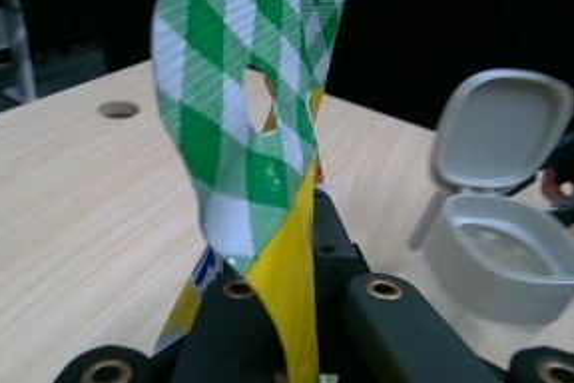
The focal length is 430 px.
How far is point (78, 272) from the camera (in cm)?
31.9
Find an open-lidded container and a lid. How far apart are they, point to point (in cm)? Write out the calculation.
Open-lidded container: at (485, 272), depth ≈ 22.6 cm
Lid: at (507, 114), depth ≈ 26.3 cm
Difference in the image plane ≈ 9.6 cm
Depth difference = 26.3 - 22.6 = 3.7 cm
Straight-line distance = sqrt(difference in the image plane^2 + depth difference^2) = sqrt(9.6^2 + 3.7^2) = 10.3 cm
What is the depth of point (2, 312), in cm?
28.4
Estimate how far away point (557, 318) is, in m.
0.240
